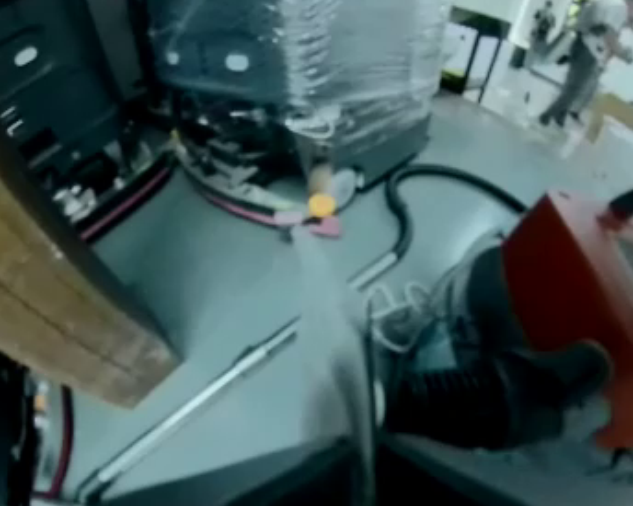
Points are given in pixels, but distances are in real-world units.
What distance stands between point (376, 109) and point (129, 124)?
719 mm

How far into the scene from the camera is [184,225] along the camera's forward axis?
77.3 centimetres

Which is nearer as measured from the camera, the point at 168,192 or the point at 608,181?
the point at 168,192

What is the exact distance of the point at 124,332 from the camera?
0.370m

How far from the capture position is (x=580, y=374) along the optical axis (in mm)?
88

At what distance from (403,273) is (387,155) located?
1.244 feet

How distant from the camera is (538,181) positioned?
948 mm

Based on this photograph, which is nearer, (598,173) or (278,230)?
(278,230)

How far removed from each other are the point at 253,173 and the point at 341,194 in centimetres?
23.8

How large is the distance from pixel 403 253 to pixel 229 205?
472mm

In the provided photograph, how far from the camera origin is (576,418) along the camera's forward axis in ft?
0.301

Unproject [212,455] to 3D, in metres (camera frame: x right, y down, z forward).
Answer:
(-0.191, 0.334, 0.390)

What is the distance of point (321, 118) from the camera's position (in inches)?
22.18

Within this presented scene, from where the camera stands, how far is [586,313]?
105 millimetres

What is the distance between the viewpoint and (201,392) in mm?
456

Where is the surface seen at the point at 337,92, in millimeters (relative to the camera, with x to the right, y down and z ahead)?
(34, -324, 536)

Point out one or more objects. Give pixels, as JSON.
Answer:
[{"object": "thin grey dust bag", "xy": [332, 346]}]

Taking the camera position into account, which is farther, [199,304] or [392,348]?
[199,304]
